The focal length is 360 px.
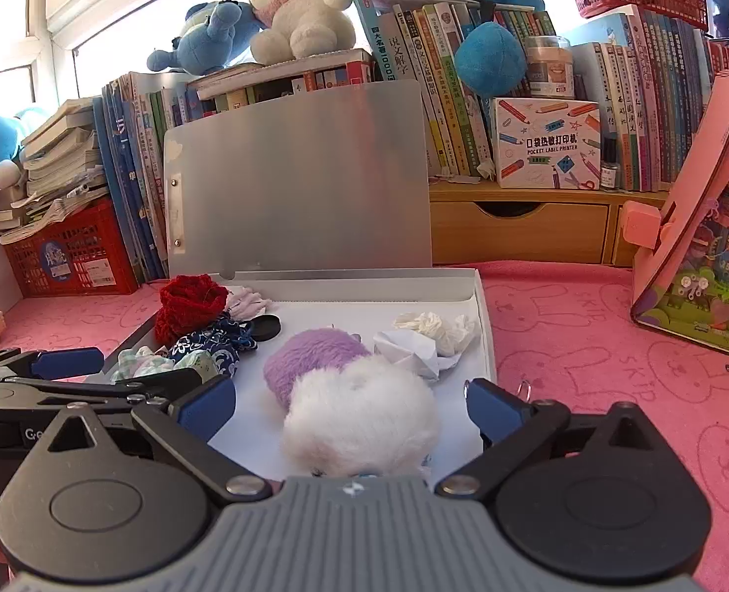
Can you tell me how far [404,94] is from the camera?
0.316 meters

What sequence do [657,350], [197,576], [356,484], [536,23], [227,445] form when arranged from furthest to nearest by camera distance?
[536,23] > [657,350] > [227,445] > [356,484] > [197,576]

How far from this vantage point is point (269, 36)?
0.357m

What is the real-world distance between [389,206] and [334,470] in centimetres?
25.9

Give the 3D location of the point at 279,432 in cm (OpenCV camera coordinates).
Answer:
(-5.5, 8.9, 22.4)

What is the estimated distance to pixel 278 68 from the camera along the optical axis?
0.339 meters

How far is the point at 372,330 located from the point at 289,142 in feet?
0.696

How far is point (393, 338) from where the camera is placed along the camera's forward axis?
255 mm

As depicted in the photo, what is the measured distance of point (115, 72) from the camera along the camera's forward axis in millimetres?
531

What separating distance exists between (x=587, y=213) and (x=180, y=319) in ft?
1.341

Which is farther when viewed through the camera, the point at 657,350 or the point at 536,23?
the point at 536,23

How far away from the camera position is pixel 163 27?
18.86 inches

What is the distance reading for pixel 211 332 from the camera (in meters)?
0.285

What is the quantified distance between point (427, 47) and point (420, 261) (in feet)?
0.812

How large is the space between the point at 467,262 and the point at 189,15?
53.2 cm

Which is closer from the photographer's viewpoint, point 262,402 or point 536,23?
point 262,402

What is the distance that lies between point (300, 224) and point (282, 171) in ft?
0.200

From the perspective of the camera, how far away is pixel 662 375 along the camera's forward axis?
0.705 feet

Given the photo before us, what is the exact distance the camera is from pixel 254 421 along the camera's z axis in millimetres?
234

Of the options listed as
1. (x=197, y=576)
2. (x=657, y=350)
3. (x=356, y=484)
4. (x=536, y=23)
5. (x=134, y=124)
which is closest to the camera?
(x=197, y=576)

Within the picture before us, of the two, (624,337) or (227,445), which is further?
(624,337)

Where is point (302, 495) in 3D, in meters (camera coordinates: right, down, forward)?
(-0.010, 0.033, 0.054)

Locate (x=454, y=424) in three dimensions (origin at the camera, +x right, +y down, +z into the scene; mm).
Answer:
(55, 79, 212)
